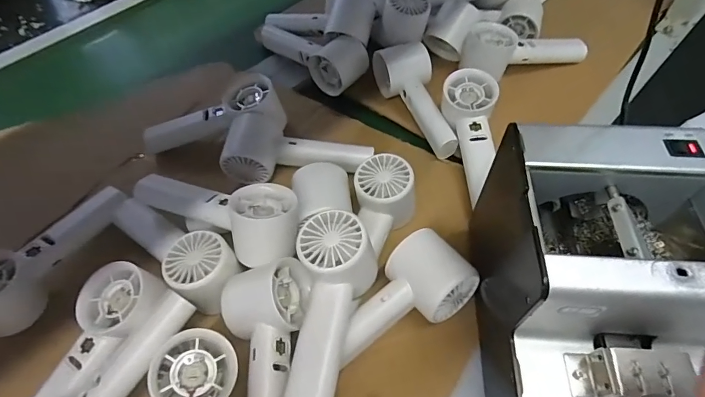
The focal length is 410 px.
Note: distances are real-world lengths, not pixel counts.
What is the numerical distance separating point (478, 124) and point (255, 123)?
23.6cm

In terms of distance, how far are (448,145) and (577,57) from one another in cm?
23.0

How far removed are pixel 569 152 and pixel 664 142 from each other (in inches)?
2.47

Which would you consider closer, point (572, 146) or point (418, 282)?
point (572, 146)

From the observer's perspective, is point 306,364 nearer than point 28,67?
Yes

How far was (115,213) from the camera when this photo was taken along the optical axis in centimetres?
40.6

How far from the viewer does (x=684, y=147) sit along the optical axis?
0.26 metres

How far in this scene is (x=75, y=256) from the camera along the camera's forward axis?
1.277ft

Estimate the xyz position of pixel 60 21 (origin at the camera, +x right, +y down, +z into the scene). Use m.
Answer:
(-0.501, -0.304, 0.697)

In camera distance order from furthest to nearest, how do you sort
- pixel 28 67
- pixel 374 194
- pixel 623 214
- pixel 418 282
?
pixel 28 67 > pixel 374 194 > pixel 418 282 > pixel 623 214

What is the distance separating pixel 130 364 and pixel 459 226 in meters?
0.30

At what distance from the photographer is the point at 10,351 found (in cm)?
38.2

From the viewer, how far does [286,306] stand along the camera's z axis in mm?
325

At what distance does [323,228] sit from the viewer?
31.3 cm

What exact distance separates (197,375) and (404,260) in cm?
17.6

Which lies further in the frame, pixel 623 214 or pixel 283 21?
pixel 283 21

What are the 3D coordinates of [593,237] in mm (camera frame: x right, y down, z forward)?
(176, 29, 296)

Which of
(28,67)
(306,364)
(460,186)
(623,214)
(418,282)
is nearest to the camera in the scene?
(623,214)

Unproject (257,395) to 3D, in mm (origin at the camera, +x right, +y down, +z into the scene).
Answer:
(-67, 139, 286)

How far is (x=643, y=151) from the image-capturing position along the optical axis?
257 mm

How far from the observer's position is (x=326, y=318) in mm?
294

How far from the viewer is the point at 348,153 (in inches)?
16.62
